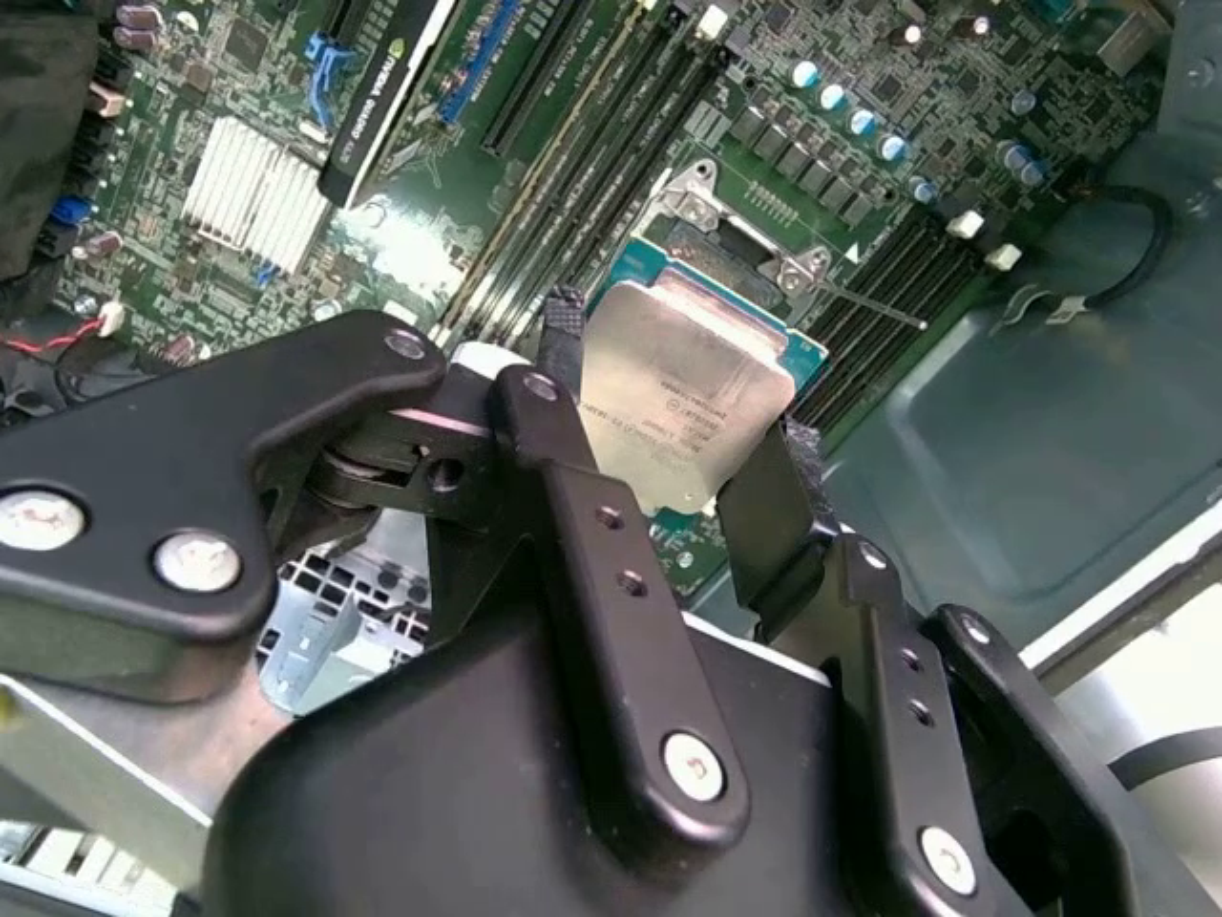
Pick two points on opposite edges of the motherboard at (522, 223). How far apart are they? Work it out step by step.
True span: about 36.5 cm
Opposite edges: (90, 223), (1051, 223)
Span in the image = 1051 - 90 = 961 px
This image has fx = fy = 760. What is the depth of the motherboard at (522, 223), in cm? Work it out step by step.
Depth = focal length * true span / span in the image = 760 * 36.5 / 961 = 28.9 cm
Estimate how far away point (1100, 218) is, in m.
0.26
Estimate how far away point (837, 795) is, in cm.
7.7
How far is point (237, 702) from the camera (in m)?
0.06
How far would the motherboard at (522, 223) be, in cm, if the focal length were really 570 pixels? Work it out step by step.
Depth = focal length * true span / span in the image = 570 * 36.5 / 961 = 21.6 cm
